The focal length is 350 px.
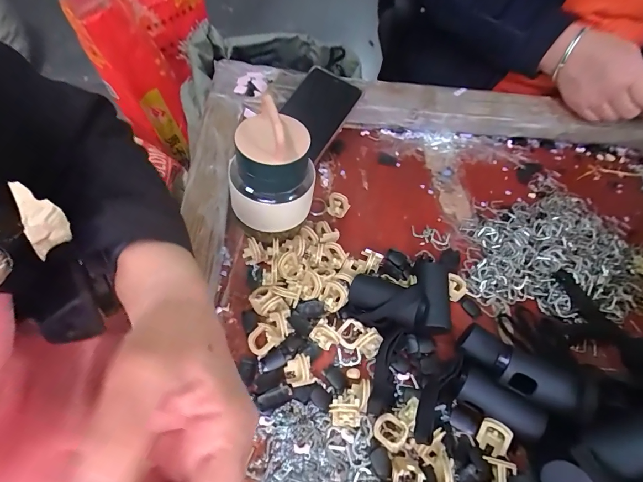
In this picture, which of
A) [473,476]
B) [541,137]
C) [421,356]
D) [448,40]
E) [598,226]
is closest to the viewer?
[473,476]

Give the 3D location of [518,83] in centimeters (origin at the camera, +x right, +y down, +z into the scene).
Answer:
(30.5, -24.4, 54.0)

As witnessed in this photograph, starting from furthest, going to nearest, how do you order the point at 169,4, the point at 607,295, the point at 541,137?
the point at 169,4, the point at 541,137, the point at 607,295

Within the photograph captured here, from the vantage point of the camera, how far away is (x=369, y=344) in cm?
30.0

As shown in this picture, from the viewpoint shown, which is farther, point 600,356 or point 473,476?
point 600,356

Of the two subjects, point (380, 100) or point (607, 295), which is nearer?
point (607, 295)

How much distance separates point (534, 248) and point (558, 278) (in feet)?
0.121

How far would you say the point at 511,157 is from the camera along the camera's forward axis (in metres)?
0.471

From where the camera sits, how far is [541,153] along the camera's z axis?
47.9 centimetres

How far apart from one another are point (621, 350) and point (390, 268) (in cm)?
22.8

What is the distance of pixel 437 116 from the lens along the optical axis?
0.455 metres

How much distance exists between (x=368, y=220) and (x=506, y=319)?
0.168 m

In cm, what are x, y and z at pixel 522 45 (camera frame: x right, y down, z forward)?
(29.5, -28.8, 51.3)

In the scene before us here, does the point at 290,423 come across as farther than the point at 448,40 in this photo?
No

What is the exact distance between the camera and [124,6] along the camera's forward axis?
29.35 inches

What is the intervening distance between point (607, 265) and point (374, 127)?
12.08 inches

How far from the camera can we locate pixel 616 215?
16.88 inches

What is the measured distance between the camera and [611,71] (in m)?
0.453

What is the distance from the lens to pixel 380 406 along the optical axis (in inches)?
10.24

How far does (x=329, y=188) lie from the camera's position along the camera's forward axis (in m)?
0.408

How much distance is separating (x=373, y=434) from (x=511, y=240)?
0.244 metres

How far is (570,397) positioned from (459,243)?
174 millimetres

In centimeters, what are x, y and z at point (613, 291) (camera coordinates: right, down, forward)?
(29.9, 5.1, 35.8)
